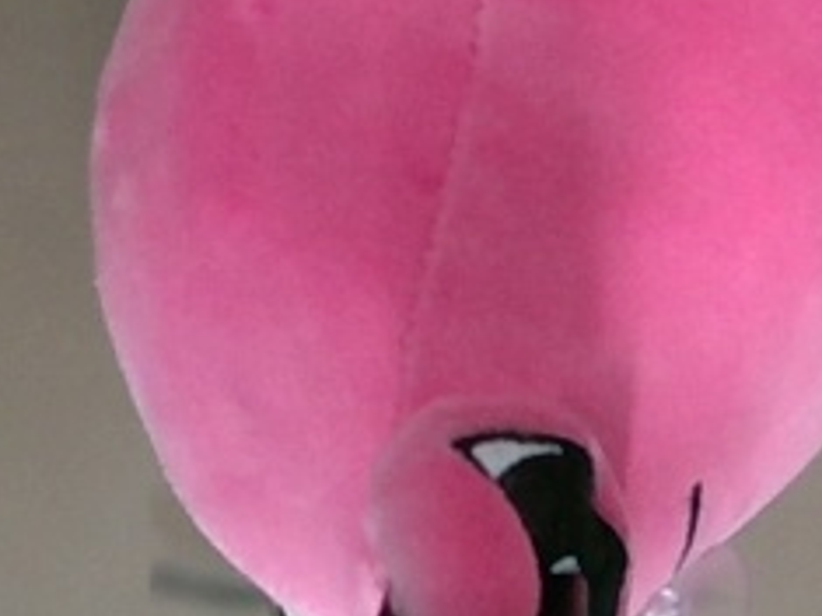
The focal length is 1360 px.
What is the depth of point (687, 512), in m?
0.17
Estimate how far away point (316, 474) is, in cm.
16.2
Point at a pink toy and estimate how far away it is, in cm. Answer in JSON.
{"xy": [515, 92], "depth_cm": 16.5}
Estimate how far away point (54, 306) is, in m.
0.82
